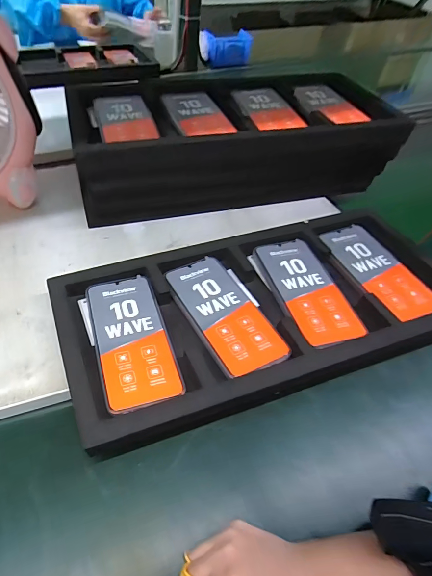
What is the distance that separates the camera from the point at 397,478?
0.344 metres

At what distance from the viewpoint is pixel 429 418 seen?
405 millimetres

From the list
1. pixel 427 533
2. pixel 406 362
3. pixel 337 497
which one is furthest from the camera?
pixel 406 362

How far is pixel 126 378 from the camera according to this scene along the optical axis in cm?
32.9

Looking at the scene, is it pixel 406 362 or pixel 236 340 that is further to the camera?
pixel 406 362

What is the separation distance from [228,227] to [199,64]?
0.838 metres

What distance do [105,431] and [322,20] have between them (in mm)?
2797

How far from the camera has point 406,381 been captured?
1.388ft

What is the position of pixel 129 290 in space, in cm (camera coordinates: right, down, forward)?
(-10.8, 0.5, 41.1)

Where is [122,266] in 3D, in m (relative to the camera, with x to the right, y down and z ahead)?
(-0.121, -0.025, 0.432)

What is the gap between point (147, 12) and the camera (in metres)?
1.306

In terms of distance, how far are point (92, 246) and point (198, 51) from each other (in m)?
0.881

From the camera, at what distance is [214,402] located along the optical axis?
1.075 feet

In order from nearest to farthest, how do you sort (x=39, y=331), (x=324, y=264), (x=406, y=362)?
(x=39, y=331) < (x=406, y=362) < (x=324, y=264)

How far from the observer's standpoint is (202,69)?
116.3 centimetres

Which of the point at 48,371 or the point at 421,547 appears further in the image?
the point at 48,371

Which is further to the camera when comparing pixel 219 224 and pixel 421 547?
pixel 219 224

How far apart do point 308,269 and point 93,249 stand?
297 mm

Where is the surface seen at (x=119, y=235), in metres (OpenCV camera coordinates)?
(-0.148, -0.075, 0.517)

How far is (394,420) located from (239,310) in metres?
0.205

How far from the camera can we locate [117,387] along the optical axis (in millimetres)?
322

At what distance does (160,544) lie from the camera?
0.269 meters

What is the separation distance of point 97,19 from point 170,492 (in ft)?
4.278
